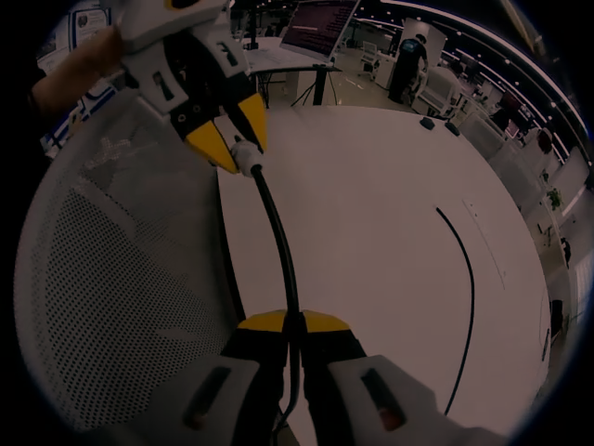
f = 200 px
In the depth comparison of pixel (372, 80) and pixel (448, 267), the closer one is pixel (448, 267).
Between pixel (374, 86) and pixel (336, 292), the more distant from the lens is pixel (374, 86).
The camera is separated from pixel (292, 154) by 15.2 inches.
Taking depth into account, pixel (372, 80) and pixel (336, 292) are 171.3 inches apart.
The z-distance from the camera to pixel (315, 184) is 13.7 inches.
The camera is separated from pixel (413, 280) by 10.5 inches.
